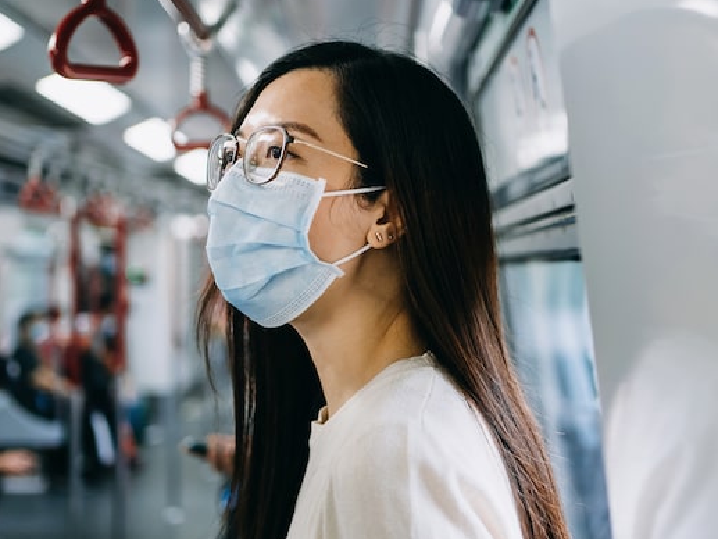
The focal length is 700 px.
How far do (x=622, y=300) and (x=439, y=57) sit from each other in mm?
1450

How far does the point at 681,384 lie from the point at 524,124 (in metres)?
1.25

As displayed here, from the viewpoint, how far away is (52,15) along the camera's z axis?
2540mm

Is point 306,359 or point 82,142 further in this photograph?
point 82,142

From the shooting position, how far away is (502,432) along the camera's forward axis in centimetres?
82

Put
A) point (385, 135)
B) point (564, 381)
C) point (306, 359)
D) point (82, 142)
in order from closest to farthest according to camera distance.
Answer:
point (385, 135), point (306, 359), point (564, 381), point (82, 142)

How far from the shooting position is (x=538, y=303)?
2.31 m

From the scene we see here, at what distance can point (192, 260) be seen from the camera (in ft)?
34.0

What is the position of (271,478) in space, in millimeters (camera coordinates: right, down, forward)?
(-138, 342, 1174)

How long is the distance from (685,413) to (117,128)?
3.80m

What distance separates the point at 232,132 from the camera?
1.06m

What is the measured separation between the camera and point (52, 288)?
652 cm

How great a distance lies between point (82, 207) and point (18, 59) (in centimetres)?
141

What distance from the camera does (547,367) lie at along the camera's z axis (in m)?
2.28

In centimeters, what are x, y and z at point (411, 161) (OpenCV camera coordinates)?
(7, -14, 90)

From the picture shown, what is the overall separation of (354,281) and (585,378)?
1130 millimetres

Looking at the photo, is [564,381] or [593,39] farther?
[564,381]

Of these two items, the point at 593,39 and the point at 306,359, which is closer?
the point at 593,39

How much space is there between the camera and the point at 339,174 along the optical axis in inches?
36.5

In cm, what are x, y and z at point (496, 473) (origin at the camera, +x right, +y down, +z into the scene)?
(15, 22, 76)

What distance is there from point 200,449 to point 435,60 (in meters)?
1.48

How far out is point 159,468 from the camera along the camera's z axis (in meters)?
7.65

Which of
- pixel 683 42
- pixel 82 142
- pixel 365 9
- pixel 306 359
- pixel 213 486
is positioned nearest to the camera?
pixel 683 42
